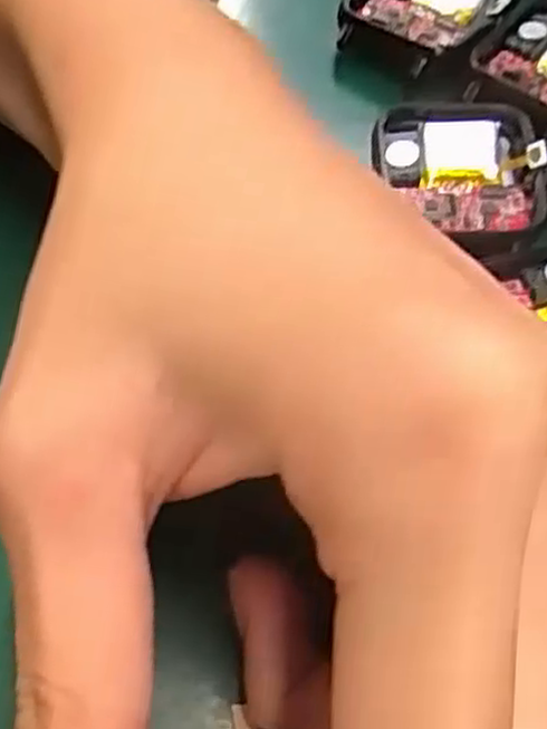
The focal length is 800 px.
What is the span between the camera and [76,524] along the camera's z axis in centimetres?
10.3

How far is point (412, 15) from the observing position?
9.85 inches

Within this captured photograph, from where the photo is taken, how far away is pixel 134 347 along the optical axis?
0.109m

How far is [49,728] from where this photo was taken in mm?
93

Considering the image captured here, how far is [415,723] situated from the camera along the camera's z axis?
8.3 centimetres

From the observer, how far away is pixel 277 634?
13.1 centimetres

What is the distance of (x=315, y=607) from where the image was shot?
0.437ft
